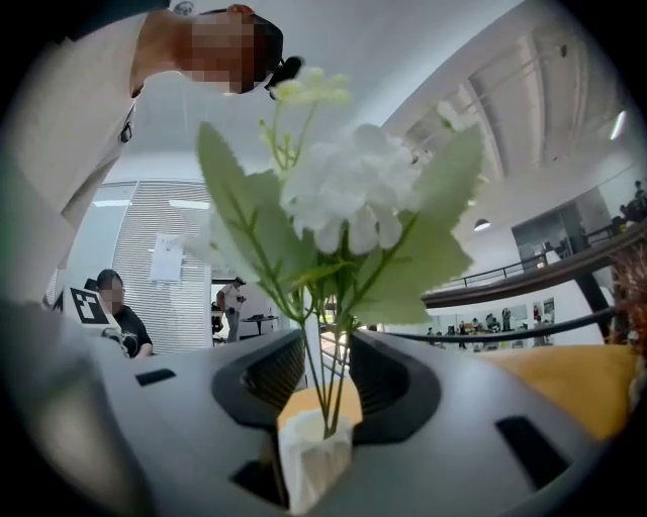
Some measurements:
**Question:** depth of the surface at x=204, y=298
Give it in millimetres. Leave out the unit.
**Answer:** 1118

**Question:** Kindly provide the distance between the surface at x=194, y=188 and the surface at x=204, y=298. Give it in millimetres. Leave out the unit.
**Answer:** 1271

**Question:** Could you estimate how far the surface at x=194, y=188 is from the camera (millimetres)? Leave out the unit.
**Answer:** 1363

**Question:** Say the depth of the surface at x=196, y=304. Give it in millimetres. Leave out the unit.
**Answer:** 1085

